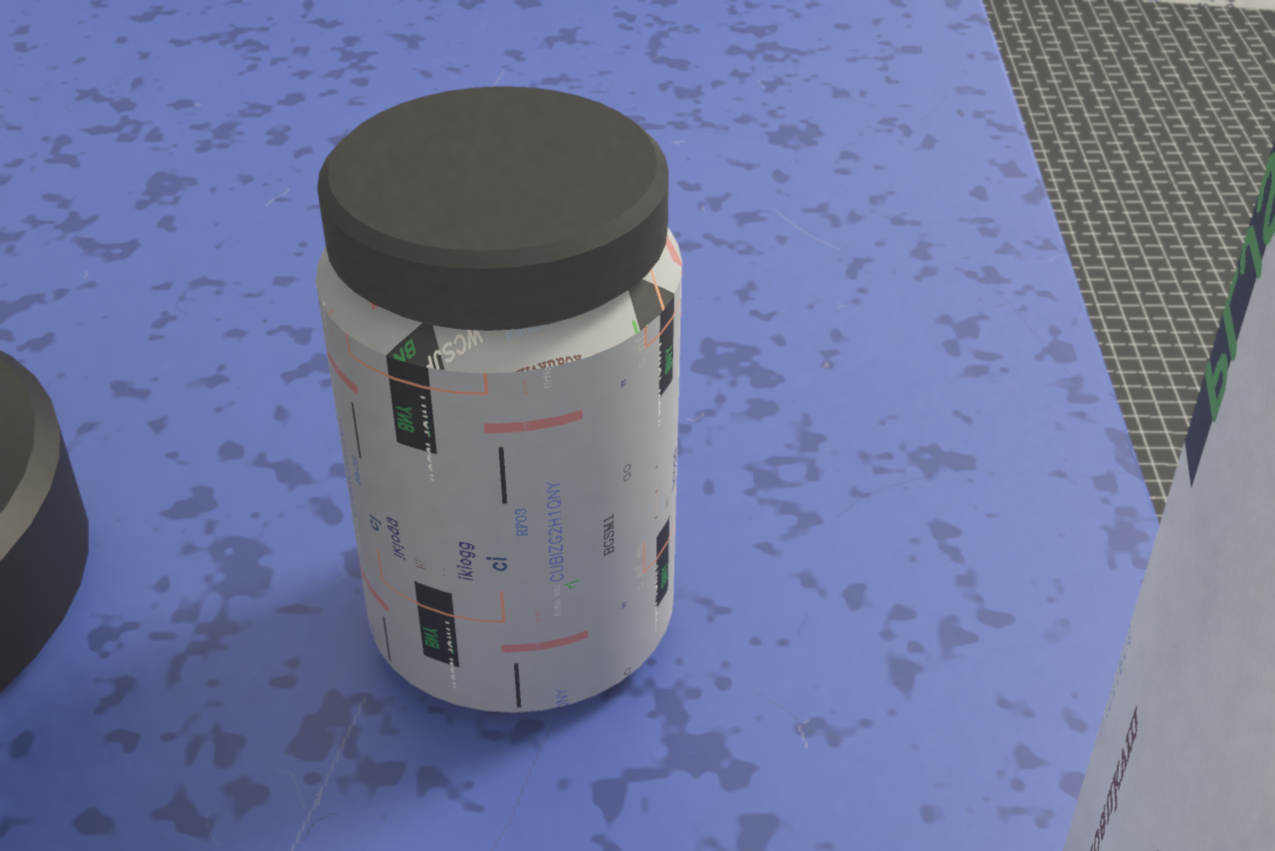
(1) Estimate how far from the lens the jar at pixel column 506, row 389 is. I need it in cm.
Solution: 24.5
(2) Depth check: which is nearer the camera, the point at column 805, row 397 or the point at column 485, row 483?
Solution: point at column 485, row 483
(3) Which of these is closer to the viewer: the point at column 1125, row 762 or the point at column 41, row 706?
Solution: point at column 1125, row 762
(4) Work out how far the point at column 685, row 364 is from the camera's viewpoint. I need it in cm.
Solution: 39.0
